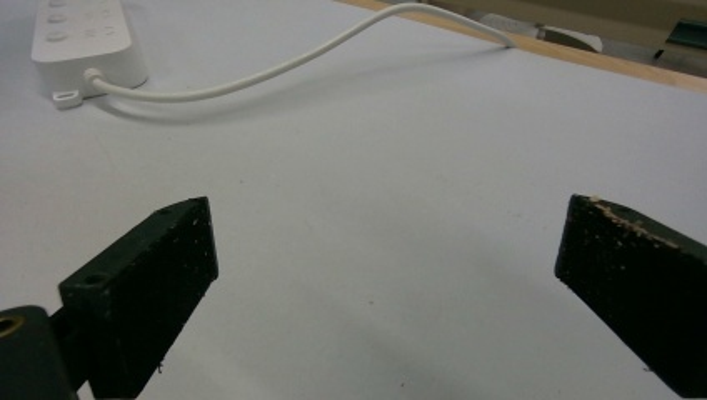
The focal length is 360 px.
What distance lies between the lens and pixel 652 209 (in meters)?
0.21

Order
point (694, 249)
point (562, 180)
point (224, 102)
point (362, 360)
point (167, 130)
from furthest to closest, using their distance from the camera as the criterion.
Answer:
point (224, 102)
point (167, 130)
point (562, 180)
point (362, 360)
point (694, 249)

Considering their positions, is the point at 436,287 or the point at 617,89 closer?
the point at 436,287

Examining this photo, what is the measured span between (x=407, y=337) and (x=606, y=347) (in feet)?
0.28

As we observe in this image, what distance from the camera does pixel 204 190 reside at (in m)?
0.21

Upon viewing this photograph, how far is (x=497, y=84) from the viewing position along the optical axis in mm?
320

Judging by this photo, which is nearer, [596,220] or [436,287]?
[596,220]

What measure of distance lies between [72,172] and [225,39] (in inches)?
8.93

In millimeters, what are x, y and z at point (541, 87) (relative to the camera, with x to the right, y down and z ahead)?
(165, -99, 317)

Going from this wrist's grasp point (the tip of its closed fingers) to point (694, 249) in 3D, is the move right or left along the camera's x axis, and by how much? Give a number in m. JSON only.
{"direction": "right", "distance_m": 0.055}

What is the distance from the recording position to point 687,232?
7.82 inches

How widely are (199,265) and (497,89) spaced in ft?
0.99

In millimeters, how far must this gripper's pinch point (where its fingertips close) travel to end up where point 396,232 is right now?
84

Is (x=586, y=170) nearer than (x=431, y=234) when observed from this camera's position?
No

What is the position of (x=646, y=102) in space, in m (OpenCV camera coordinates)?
(0.247, -0.082, 0.303)

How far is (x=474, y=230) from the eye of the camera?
197 millimetres

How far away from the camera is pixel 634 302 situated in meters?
0.07

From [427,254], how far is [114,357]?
146 mm

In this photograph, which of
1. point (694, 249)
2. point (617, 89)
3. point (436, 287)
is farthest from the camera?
point (617, 89)

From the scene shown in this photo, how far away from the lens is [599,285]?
0.273ft

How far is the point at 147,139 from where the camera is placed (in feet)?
0.81

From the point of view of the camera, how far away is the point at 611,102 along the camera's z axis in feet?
0.99

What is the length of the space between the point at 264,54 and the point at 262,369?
304 mm

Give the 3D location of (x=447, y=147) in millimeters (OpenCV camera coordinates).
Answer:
(66, -36, 251)

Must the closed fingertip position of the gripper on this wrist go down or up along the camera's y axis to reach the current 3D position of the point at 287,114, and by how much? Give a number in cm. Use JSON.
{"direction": "up", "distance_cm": 7.2}

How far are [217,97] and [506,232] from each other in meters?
0.23

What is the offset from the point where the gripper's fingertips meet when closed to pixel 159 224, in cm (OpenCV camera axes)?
(-5.1, -0.1, -3.4)
